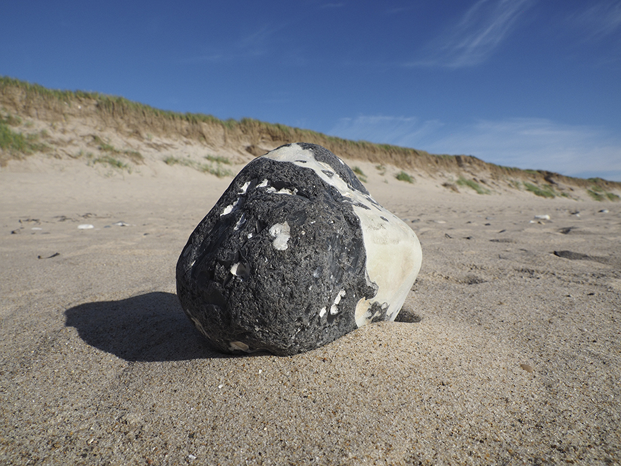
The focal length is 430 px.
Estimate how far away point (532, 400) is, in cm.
17.2
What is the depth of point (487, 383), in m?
0.181
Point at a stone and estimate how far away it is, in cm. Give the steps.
Pixel: (295, 256)
Edges: (178, 292), (405, 223)
Size in the image = sqrt((405 - 178)^2 + (292 - 223)^2) = 237 px
True size ≈ 10.5 cm
Depth = focal length * true size / size in the image = 430 * 10.5 / 237 = 19.1 cm
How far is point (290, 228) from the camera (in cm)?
18.6
